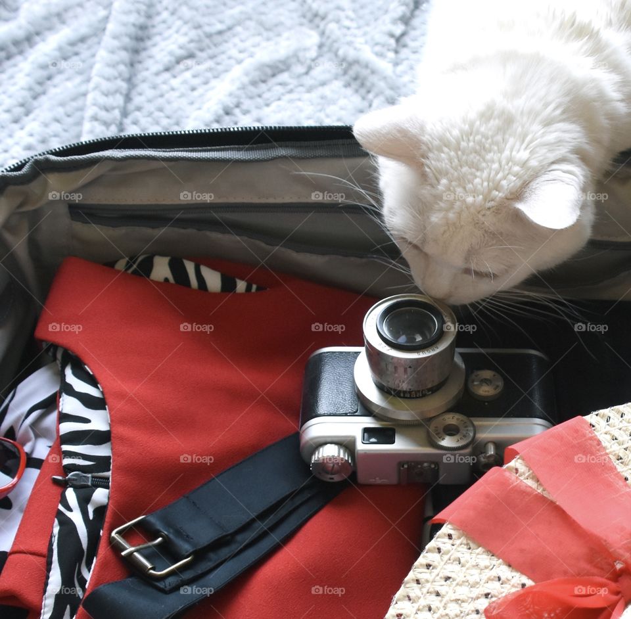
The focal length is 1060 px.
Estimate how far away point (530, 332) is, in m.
0.614
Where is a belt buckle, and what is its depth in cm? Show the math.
Pixel: (136, 550)
Edge pixels: (112, 531), (176, 571)
Size in the image = sqrt((176 - 112)^2 + (571 - 531)^2) = 75 px
Real size: about 3.8 cm
Depth = focal length * real size / size in the image = 1060 * 3.8 / 75 = 53.7 cm
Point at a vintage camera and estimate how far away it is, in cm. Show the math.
Pixel: (419, 401)
Edge pixels: (300, 412), (553, 389)
Size in the image = sqrt((553 - 300)^2 + (412 - 389)^2) = 254 px
Real size: about 13.1 cm
Depth = focal length * real size / size in the image = 1060 * 13.1 / 254 = 54.7 cm
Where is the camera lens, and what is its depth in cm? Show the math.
Pixel: (408, 359)
Edge pixels: (405, 421), (412, 294)
Size in the image = sqrt((412 - 405)^2 + (421 - 294)^2) = 127 px
Real size: about 6.5 cm
Depth = focal length * real size / size in the image = 1060 * 6.5 / 127 = 54.3 cm
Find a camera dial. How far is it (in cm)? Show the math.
Pixel: (451, 432)
Edge pixels: (427, 431), (474, 432)
Size in the image = sqrt((474 - 427)^2 + (432 - 431)^2) = 47 px
Real size: about 2.4 cm
Depth = focal length * real size / size in the image = 1060 * 2.4 / 47 = 54.1 cm
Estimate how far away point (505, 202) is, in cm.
53.2
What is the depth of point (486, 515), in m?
0.465
